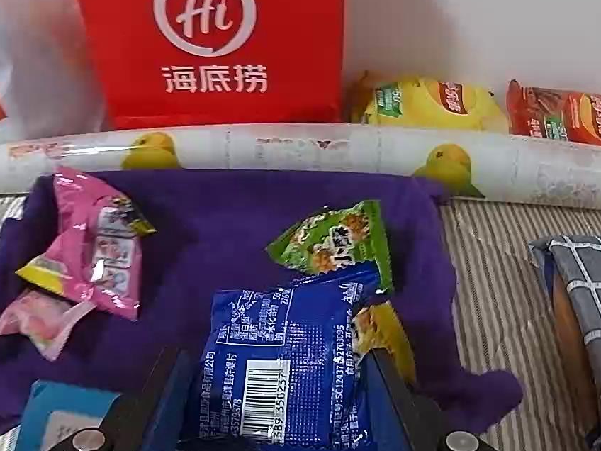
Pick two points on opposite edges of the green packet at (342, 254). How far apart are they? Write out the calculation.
True span ≈ 7.1 cm
Opposite edges: (285, 267), (387, 244)
Span in the image = sqrt((387 - 285)^2 + (267 - 244)^2) = 105 px
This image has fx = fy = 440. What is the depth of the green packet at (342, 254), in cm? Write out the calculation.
Depth = focal length * true span / span in the image = 440 * 7.1 / 105 = 29.8 cm
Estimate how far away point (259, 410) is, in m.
0.107
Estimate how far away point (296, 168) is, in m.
0.350
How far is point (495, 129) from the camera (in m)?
0.395
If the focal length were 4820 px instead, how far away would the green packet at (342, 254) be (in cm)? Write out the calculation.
Depth = focal length * true span / span in the image = 4820 * 7.1 / 105 = 325.9 cm
